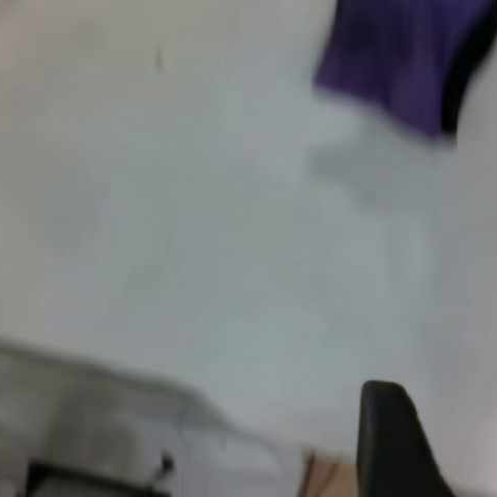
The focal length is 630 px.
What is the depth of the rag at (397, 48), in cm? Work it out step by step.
Real size ~ 9.0 cm
Endpoints: (331, 29), (474, 71)
Size in pixels = sqrt((474 - 331)**2 + (71 - 29)**2) = 149 px
Depth = focal length * real size / size in pixels = 630 * 9.0 / 149 = 38.1 cm
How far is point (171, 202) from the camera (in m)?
0.446
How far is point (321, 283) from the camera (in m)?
0.447
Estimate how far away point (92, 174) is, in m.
0.449
